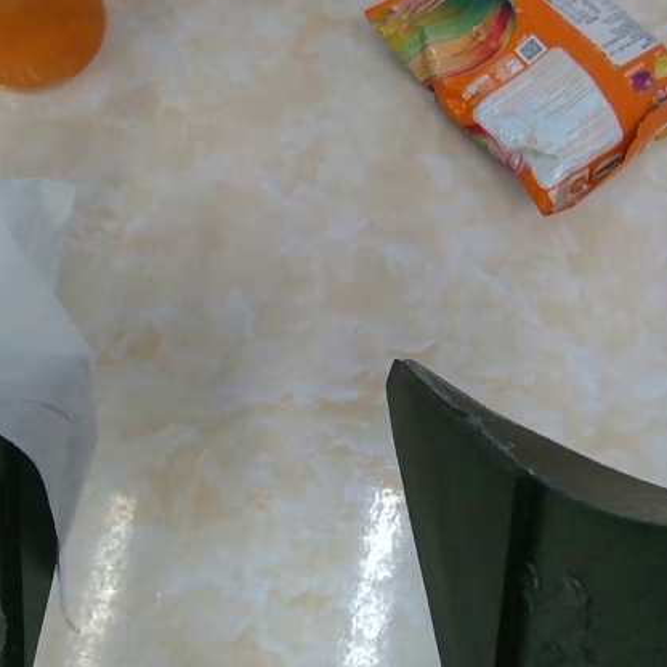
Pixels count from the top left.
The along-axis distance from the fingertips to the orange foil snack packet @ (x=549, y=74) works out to 21.8 centimetres.
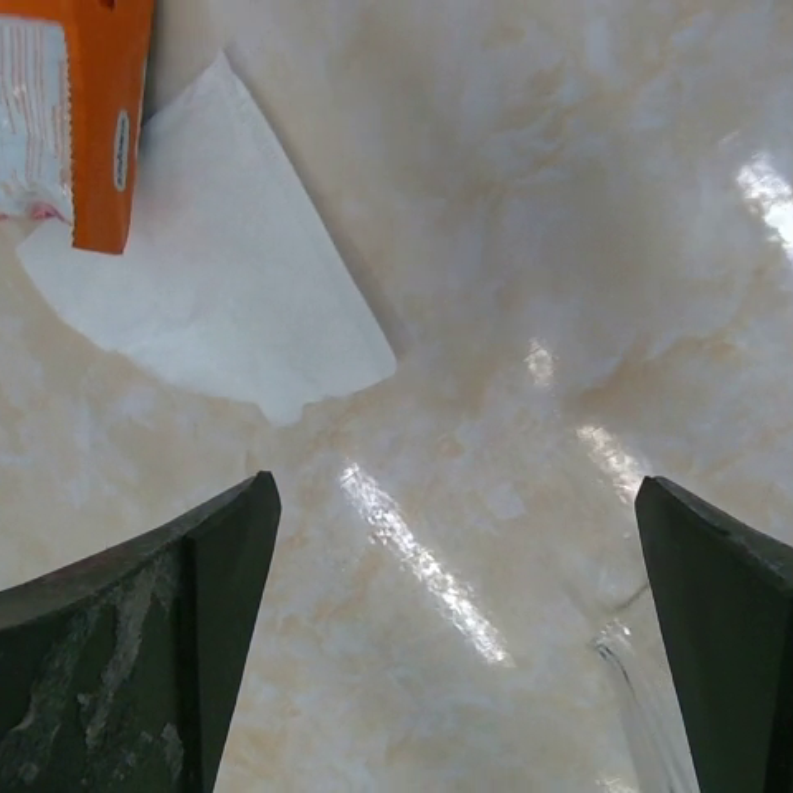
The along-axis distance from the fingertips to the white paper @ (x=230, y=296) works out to 9.1 centimetres.
